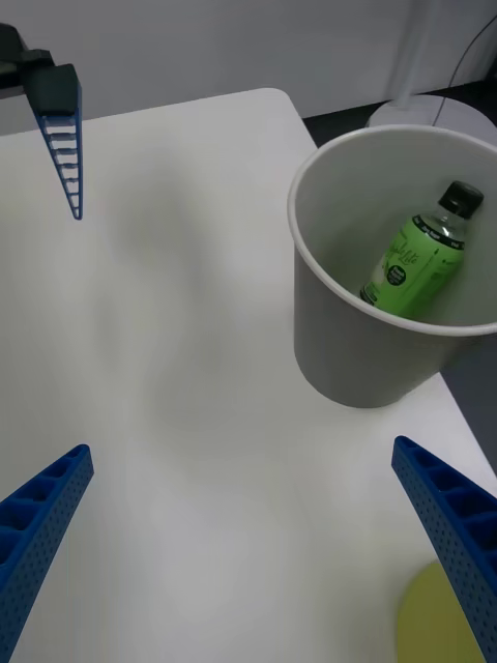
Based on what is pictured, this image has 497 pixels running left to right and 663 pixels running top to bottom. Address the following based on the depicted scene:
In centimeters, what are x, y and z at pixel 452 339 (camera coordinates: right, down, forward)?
(13.5, 0.3, 26.2)

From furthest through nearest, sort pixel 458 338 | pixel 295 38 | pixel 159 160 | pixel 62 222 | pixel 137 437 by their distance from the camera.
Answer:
pixel 295 38 > pixel 159 160 > pixel 62 222 > pixel 137 437 > pixel 458 338

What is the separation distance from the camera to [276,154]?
2.244 ft

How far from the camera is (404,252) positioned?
0.39 metres

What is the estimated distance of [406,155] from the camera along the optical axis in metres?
0.37

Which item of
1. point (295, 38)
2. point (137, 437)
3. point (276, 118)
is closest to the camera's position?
point (137, 437)

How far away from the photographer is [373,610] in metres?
0.38

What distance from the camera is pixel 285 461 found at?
445 mm

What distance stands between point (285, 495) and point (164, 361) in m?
0.21

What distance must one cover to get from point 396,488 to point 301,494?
10.0cm

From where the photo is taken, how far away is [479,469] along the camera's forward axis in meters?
0.43

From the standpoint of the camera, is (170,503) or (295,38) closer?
(170,503)

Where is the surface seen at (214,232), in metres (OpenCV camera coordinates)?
(-0.044, -0.151, 0.605)

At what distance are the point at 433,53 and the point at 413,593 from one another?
2.19 meters

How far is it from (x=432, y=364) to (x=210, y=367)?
0.26m

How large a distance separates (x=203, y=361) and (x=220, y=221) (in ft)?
0.76

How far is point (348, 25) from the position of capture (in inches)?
62.66

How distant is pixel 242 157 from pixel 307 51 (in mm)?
1292

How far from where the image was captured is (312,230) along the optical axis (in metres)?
0.40

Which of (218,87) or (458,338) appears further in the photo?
(218,87)

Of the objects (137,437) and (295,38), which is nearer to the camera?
(137,437)

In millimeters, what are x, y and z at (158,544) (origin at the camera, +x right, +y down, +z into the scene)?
(-86, 211, 406)

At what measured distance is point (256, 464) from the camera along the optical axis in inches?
17.46
